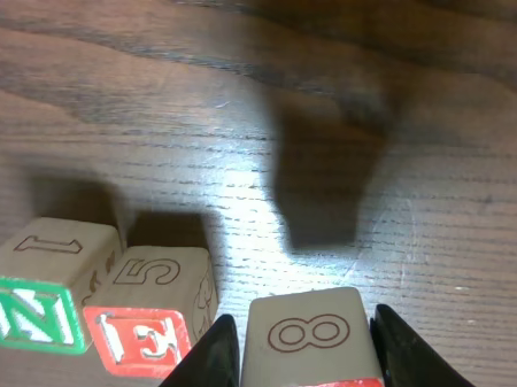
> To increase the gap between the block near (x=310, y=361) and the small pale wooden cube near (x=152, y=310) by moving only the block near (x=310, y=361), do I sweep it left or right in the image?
right
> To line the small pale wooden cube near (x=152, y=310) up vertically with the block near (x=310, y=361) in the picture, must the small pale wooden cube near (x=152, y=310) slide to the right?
yes
